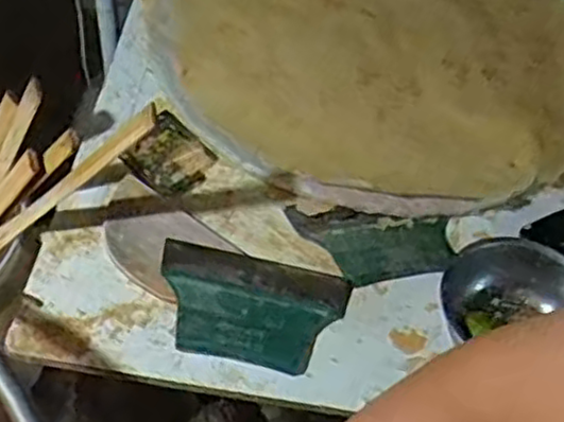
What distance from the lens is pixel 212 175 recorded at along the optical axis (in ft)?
2.976

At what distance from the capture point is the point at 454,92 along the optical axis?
1.026 metres

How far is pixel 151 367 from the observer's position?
0.733m

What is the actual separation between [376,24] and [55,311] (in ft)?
2.018

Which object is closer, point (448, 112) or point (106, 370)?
point (106, 370)

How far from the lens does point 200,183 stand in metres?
0.896

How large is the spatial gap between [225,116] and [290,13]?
22.9 cm

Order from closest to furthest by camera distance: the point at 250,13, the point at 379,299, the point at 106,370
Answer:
the point at 106,370 < the point at 379,299 < the point at 250,13

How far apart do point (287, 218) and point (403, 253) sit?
0.138 m

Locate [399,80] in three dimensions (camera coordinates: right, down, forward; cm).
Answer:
(15.9, -17.7, 102.4)

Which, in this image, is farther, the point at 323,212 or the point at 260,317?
the point at 323,212

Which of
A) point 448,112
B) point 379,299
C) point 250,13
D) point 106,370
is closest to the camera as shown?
point 106,370

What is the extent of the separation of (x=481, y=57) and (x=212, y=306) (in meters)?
0.546

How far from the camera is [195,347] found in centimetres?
75.2

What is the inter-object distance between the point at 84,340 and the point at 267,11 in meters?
0.582

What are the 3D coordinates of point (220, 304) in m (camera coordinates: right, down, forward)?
(-0.064, 0.098, 0.782)

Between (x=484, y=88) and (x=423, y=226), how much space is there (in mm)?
255

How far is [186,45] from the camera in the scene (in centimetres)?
102.3

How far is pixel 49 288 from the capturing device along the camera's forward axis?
0.781m

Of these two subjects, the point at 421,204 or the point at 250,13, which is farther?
the point at 250,13

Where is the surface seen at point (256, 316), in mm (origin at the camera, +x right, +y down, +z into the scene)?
(-26, 110, 783)

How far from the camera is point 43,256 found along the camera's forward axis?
809 millimetres

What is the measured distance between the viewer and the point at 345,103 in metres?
0.979
